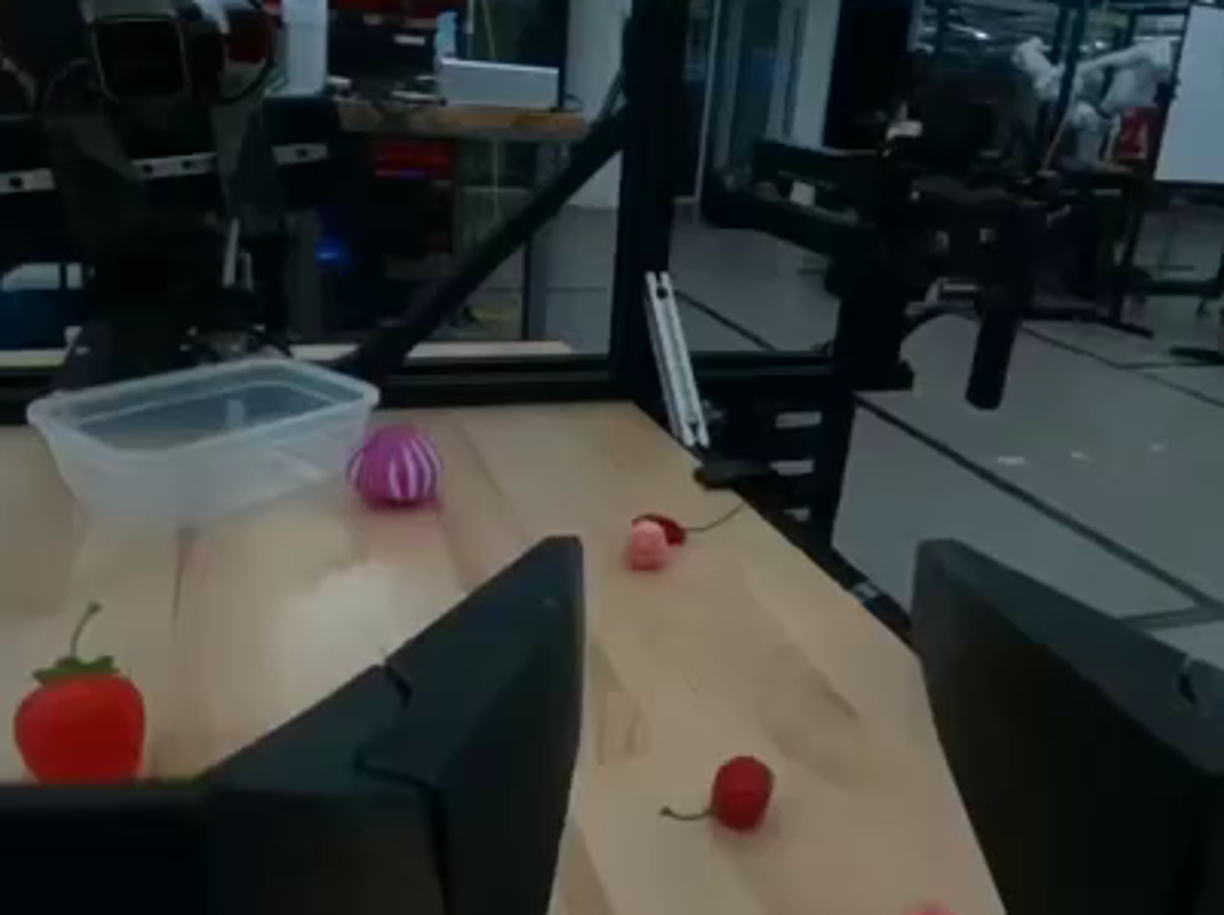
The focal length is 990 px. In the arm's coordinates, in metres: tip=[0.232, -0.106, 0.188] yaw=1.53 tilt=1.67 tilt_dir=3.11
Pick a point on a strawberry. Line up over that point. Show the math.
Strawberry: pixel (83, 715)
Spot straight below the gripper: below the image
Error right in the image ≈ -0.195 m
Error up in the image ≈ 0.202 m
Image right, in the arm's axes = (cos(yaw), sin(yaw)) = (cos(1.53), sin(1.53)) = (0.041, 0.999)
Image up, in the arm's axes = (-sin(yaw), cos(yaw)) = (-0.999, 0.041)
Move = error right × image right + error up × image up = -0.195 × (0.041, 0.999) + 0.202 × (-0.999, 0.041) = (-0.210, -0.187) m
Goal = tip + move = (0.232, -0.106) + (-0.210, -0.187) = (0.022, -0.293) m
Length of the move = √((-0.210)² + (-0.187)²) = 0.281 m
Lined up before moving (within 0.02 m)? 0.281 ≥ 0.02, so no
